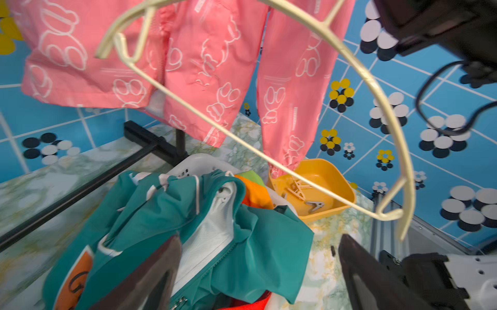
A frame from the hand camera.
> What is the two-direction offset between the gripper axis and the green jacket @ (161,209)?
Left 12.7 cm, down 8.7 cm.
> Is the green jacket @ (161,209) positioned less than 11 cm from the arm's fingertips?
No.
